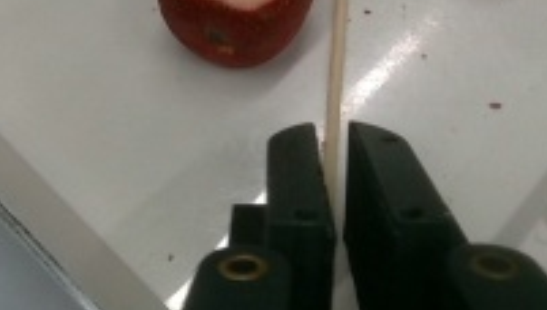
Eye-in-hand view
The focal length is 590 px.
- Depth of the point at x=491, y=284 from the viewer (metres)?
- Around 0.063 m
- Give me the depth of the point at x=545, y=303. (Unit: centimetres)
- Around 5.9 cm
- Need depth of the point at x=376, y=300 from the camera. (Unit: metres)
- Around 0.076 m
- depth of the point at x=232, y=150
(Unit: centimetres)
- Around 11.8 cm
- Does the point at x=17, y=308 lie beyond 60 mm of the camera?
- Yes
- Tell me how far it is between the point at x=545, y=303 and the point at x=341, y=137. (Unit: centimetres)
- Around 6.4 cm
